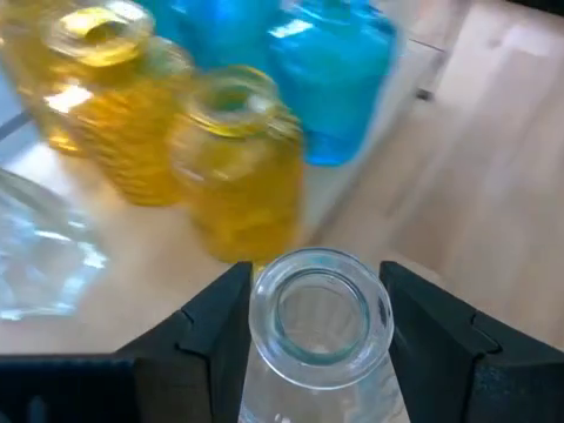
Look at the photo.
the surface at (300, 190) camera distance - 193 mm
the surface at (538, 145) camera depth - 315 mm
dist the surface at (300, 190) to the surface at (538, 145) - 244 mm
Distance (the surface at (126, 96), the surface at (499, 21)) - 429 mm
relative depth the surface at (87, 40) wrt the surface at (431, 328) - 92 mm
